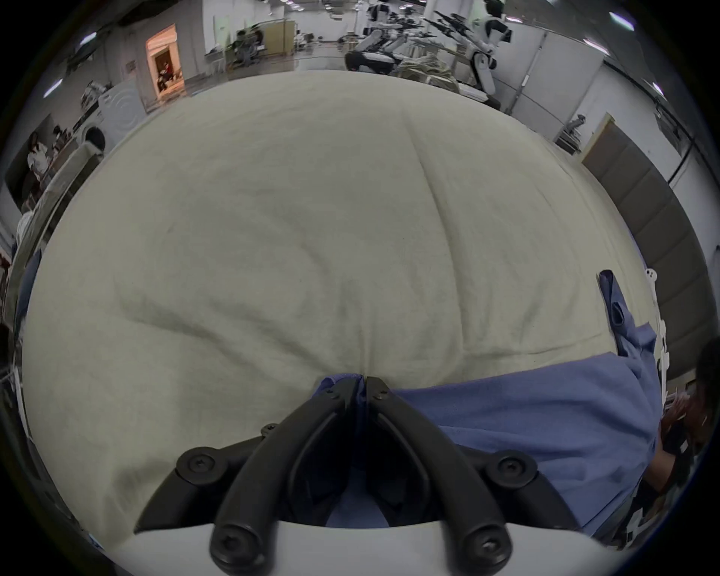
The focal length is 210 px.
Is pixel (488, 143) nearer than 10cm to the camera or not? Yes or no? No.
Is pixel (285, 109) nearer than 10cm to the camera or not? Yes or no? No.
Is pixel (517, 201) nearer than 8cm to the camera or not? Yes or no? No.
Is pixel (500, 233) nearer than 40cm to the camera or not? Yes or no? Yes.
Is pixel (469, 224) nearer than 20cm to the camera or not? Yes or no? Yes.
